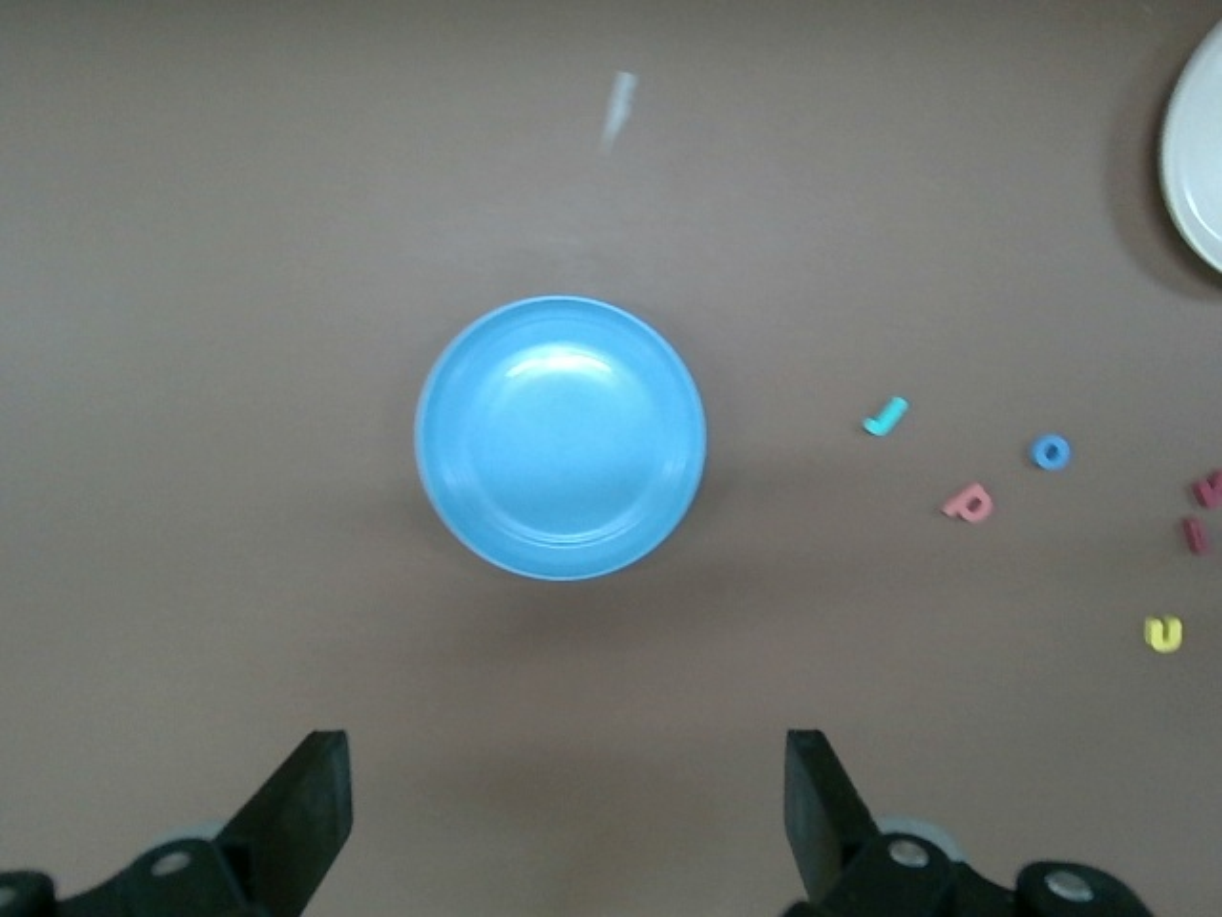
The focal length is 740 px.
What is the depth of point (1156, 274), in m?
0.52
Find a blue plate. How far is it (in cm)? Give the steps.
Pixel: (558, 436)
Endpoints: (415, 438), (705, 438)
Span in the image = 705 − 415 = 290 px
Actual span ≈ 20.0 cm
Depth = focal length × actual span / span in the image = 740 × 20.0 / 290 = 51.0 cm
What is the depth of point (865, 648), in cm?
56.3
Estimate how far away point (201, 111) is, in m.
0.50
